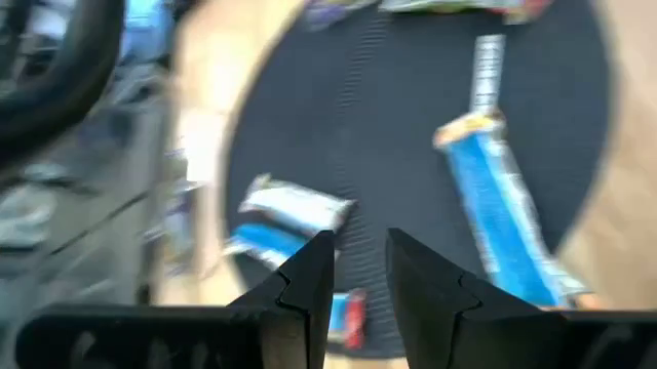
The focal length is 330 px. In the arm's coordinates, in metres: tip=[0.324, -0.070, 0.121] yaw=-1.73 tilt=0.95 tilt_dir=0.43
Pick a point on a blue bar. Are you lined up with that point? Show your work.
Blue bar: at (503, 217)
Spot straight below the gripper: (477, 281)
Error right in the picture ≈ 0.025 m
Error up in the picture ≈ 0.033 m
Picture right, in the arm's axes = (cos(yaw), sin(yaw)) = (cos(-1.73), sin(-1.73)) = (-0.159, -0.987)
Picture up, in the arm's axes = (-sin(yaw), cos(yaw)) = (0.987, -0.159)
Move = error right × picture right + error up × picture up = 0.025 × (-0.159, -0.987) + 0.033 × (0.987, -0.159) = (0.029, -0.030) m
Goal = tip + move = (0.324, -0.070) + (0.029, -0.030) = (0.353, -0.100) m
Length of the move = √(0.029² + (-0.030)²) = 0.042 m
Lined up (within 0.02 m)? 0.042 ≥ 0.02, so no
